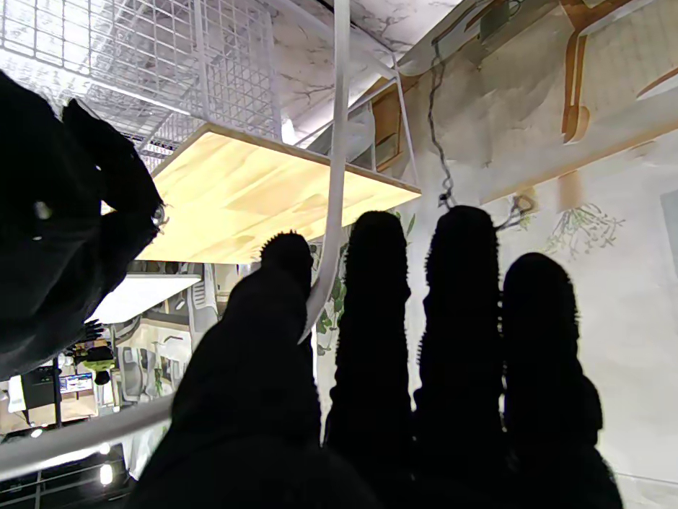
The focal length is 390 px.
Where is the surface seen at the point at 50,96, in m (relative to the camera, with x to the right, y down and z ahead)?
(-0.326, -0.178, 0.474)

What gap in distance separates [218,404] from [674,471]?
1.601ft

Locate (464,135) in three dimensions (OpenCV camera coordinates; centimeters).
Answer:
(21.1, -19.8, 65.2)

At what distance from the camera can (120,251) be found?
178 millimetres

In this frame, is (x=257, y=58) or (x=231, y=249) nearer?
(x=257, y=58)

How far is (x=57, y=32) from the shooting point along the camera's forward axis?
404 mm

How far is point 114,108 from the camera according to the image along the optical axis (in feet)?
1.709

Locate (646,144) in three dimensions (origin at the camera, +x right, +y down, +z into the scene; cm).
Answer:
(35.0, -12.5, 42.5)

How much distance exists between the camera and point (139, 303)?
2185 mm

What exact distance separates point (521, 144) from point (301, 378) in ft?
1.934

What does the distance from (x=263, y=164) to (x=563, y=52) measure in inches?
18.46

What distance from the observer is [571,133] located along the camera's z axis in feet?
1.642

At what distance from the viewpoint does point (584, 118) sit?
48.9cm

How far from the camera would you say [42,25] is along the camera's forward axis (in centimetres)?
39.3

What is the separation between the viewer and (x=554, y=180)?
51.1 centimetres

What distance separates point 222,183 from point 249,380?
30.8 centimetres

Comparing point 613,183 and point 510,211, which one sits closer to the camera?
point 613,183

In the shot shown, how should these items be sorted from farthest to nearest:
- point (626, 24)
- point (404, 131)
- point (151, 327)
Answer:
point (151, 327) > point (404, 131) > point (626, 24)

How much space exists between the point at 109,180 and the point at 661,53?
0.566m

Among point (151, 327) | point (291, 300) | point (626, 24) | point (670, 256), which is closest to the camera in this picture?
point (291, 300)

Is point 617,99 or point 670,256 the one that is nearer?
point 670,256

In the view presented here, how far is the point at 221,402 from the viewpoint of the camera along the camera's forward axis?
0.065 metres

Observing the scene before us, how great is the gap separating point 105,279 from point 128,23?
0.340m
